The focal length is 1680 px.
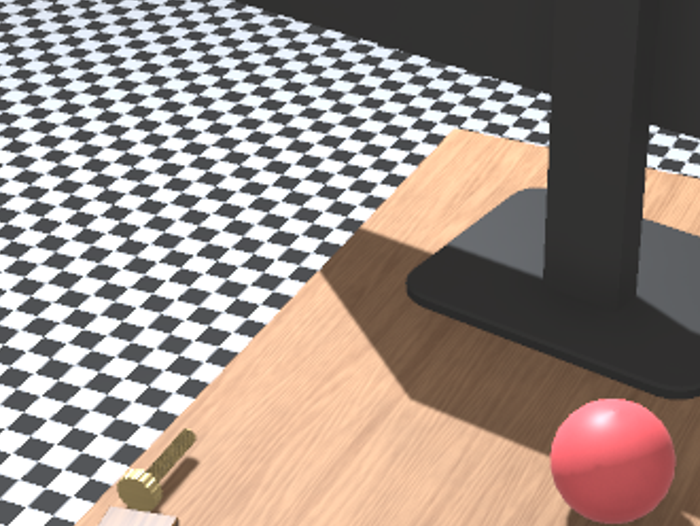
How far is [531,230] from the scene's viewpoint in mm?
1140

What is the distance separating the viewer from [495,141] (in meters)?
1.27

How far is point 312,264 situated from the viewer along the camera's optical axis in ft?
8.46

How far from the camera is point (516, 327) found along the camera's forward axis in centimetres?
104.0

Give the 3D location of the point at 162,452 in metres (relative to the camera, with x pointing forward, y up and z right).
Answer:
(0.935, -0.105, -0.104)

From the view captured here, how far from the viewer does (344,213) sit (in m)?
2.71

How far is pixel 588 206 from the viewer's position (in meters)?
1.03

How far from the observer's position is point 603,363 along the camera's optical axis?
100.5cm

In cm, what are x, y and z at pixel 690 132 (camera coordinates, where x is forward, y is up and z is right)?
(99.0, 7.8, 20.2)

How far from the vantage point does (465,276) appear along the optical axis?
1092 mm

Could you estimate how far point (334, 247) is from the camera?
2.62m
